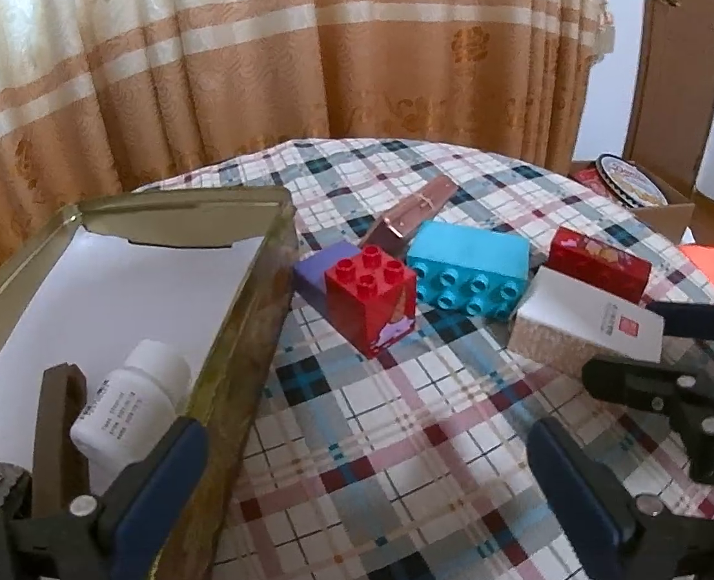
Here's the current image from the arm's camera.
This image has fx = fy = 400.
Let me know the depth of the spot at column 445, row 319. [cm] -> Looks like 20.6cm.
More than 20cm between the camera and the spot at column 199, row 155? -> Yep
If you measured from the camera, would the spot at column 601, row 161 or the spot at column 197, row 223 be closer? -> Closer: the spot at column 197, row 223
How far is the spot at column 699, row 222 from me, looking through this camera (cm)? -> The spot at column 699, row 222 sits about 122.5cm away.
